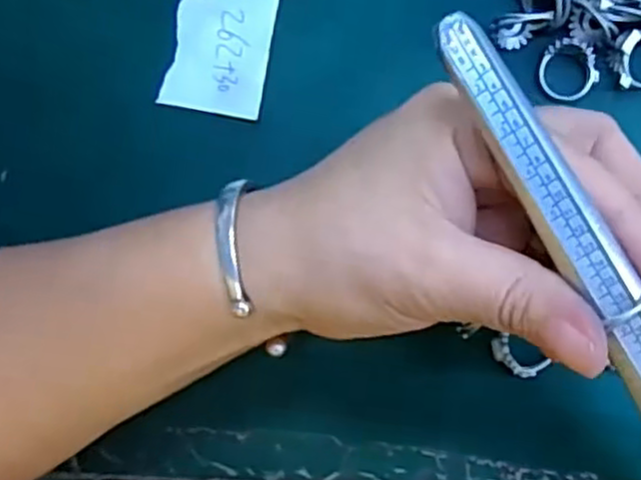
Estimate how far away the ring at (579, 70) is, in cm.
27.1
